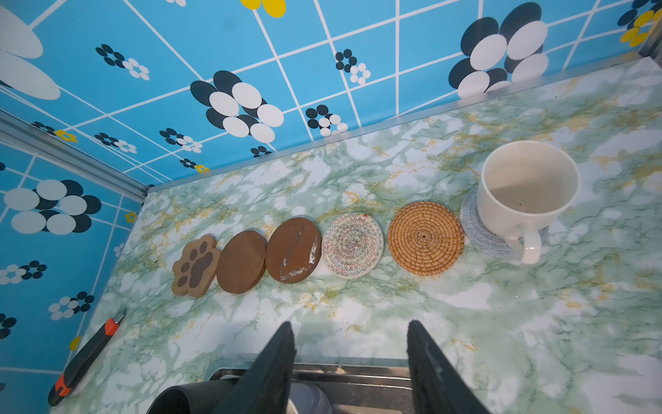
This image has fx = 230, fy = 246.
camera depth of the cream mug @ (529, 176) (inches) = 10.9
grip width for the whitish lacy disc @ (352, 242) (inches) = 4.0
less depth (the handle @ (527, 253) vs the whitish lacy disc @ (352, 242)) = handle
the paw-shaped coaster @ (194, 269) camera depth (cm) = 46.6
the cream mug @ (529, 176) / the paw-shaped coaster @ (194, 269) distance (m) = 0.586
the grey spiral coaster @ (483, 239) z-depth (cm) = 31.3
